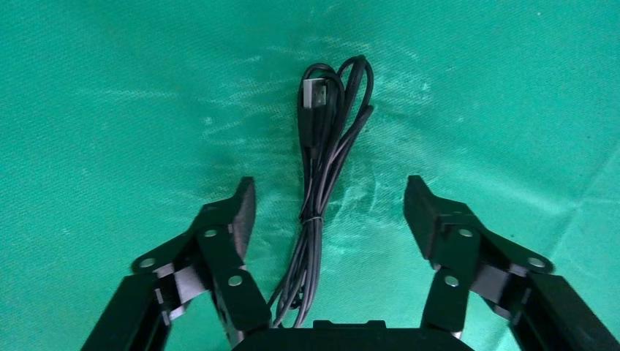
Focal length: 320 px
| sensor-to-spot at (116, 132) distance | 163 millimeters |
| the spot at (124, 41) or the spot at (267, 183) farther away | the spot at (267, 183) |
| the spot at (457, 189) camera distance | 215 millimeters |
| depth at the spot at (142, 126) | 164 millimeters |
